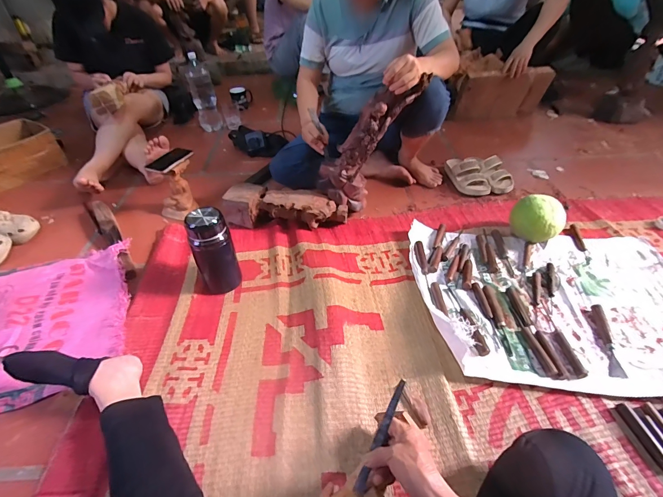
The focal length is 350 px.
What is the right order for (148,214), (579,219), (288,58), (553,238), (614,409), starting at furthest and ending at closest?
(288,58), (148,214), (579,219), (553,238), (614,409)

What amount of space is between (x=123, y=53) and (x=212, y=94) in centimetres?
40.9

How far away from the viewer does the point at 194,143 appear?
61.71 inches

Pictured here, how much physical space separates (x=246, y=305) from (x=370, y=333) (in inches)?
12.29

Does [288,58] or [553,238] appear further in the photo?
[288,58]

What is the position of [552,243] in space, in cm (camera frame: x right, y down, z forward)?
(61.4, -1.5, 96.1)

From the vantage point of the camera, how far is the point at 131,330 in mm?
802

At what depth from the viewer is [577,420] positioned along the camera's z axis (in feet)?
2.063

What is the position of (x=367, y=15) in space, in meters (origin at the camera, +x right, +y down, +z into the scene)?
(0.106, -0.678, 1.007)

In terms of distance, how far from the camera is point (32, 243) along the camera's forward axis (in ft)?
3.419

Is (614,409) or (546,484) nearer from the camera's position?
(546,484)

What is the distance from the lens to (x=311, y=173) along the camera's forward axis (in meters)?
1.128

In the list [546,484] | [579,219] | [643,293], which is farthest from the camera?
[579,219]

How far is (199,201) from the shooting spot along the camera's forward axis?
120.9 centimetres

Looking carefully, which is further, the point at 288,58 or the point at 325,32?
the point at 288,58

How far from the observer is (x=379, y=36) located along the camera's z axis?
104.6cm

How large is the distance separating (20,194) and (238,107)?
2.979ft

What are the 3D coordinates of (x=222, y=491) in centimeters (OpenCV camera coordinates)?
(-17.9, 39.8, 56.8)

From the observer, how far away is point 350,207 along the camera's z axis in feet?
3.550

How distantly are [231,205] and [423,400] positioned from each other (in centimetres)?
73.7

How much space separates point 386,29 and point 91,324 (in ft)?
3.706

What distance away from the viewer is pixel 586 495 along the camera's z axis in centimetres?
43.6

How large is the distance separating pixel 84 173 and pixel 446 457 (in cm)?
135.4
